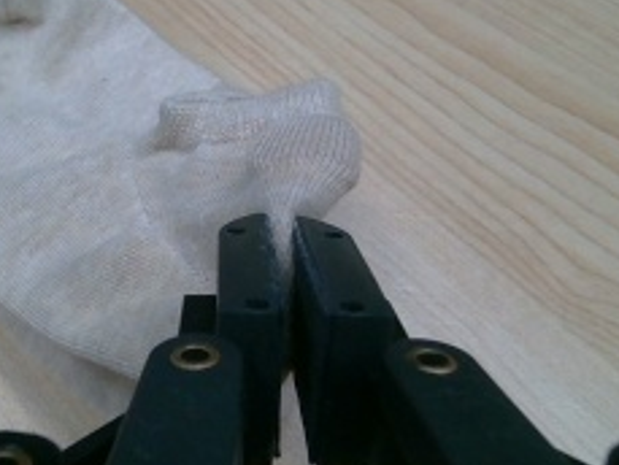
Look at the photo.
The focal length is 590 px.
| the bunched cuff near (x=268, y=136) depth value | 0.115m |
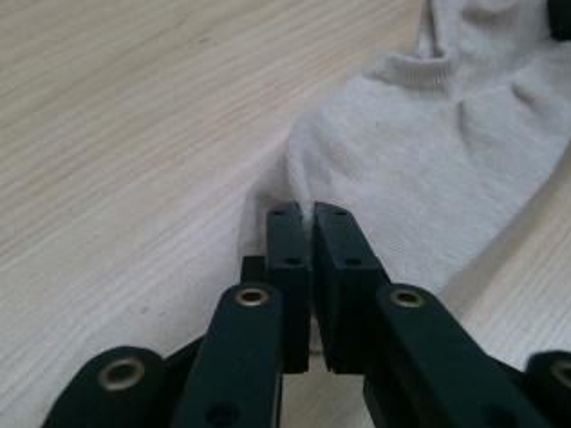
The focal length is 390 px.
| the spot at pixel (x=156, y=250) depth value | 0.147m |
